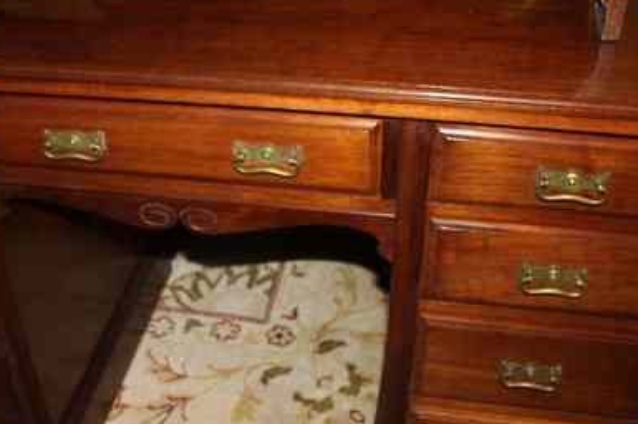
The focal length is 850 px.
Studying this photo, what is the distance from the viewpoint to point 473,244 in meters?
1.23

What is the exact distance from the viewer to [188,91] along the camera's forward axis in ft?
3.67

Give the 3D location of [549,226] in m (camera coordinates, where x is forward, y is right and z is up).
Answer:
(1.19, 0.31, -0.02)

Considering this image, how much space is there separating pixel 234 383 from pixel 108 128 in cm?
92

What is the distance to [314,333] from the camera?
2.08 meters

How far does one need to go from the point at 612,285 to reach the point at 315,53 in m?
0.53

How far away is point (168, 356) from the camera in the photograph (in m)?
2.02

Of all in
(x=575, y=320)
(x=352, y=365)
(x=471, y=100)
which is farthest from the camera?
(x=352, y=365)

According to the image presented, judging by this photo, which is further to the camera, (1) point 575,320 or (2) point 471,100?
(1) point 575,320

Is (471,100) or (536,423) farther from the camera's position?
(536,423)

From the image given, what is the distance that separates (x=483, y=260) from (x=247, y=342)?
941 millimetres

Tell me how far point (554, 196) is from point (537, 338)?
0.88ft

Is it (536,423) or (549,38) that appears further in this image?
(536,423)

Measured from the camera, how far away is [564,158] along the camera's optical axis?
3.70ft

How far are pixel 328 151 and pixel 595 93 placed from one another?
0.34 meters

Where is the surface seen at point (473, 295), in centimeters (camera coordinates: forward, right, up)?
(129, 23, -12)

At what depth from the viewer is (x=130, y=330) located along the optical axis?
208cm

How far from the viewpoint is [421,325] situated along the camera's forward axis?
134 centimetres

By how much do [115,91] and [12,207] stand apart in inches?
16.5

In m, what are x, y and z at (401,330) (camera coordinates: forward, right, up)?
(1.36, 0.13, -0.19)

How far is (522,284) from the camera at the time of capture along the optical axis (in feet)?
4.10

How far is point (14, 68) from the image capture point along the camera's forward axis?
3.73 ft

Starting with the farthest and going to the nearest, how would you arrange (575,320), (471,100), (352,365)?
1. (352,365)
2. (575,320)
3. (471,100)
